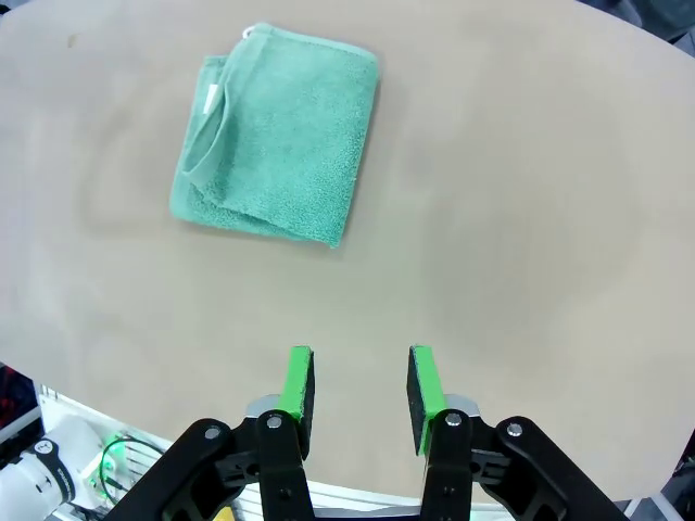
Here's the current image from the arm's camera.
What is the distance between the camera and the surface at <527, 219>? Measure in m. 0.353 metres
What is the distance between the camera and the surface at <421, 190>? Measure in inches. 14.1 inches
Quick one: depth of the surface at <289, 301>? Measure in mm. 386 millimetres
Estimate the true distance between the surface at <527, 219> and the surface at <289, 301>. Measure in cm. 24.7 centimetres
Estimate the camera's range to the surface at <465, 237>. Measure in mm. 361 millimetres
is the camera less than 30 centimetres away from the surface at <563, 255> no
